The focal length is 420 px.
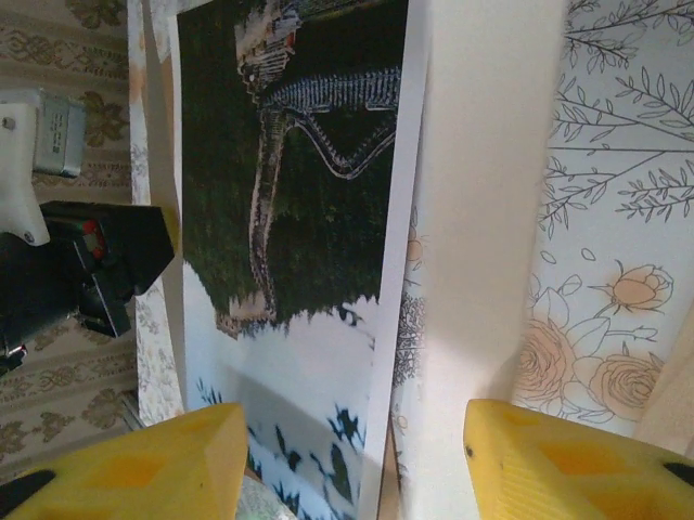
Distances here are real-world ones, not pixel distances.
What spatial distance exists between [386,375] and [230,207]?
19.6 cm

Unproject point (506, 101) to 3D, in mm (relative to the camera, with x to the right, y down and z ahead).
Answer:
(69, -70, 185)

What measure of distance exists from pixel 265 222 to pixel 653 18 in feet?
0.82

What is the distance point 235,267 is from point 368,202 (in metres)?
0.16

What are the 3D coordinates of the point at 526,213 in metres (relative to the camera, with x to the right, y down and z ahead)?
(0.077, -0.020, 0.184)

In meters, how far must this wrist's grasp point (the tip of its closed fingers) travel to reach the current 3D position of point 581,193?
0.13

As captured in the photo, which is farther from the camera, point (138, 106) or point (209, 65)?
point (138, 106)

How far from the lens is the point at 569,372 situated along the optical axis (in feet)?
0.58

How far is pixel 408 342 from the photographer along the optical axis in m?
0.24

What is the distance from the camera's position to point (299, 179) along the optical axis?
0.29m

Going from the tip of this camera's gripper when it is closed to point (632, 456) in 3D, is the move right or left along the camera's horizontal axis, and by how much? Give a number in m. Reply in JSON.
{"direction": "right", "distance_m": 0.043}

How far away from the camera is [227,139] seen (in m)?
0.35

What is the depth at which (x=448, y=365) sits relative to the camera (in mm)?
221

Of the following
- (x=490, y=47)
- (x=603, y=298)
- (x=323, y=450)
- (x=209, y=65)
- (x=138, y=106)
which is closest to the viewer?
(x=603, y=298)

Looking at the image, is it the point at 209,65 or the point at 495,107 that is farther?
the point at 209,65

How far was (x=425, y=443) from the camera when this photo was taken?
0.779 feet

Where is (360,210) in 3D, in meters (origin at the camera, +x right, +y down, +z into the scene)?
(0.006, -0.029, 0.251)

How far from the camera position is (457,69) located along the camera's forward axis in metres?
0.20

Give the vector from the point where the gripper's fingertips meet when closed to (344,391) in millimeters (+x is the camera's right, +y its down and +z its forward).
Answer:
(-5, 51, 185)

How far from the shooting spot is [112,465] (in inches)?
2.69

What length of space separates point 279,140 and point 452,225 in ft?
0.49

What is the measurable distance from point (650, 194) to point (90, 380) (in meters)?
0.70

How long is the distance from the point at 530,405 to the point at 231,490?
153 millimetres

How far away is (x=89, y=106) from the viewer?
53.4cm

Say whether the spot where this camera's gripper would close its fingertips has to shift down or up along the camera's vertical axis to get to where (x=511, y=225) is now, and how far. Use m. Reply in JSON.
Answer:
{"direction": "up", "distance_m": 0.051}

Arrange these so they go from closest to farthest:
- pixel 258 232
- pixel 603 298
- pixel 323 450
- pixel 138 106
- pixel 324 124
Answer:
1. pixel 603 298
2. pixel 324 124
3. pixel 323 450
4. pixel 258 232
5. pixel 138 106
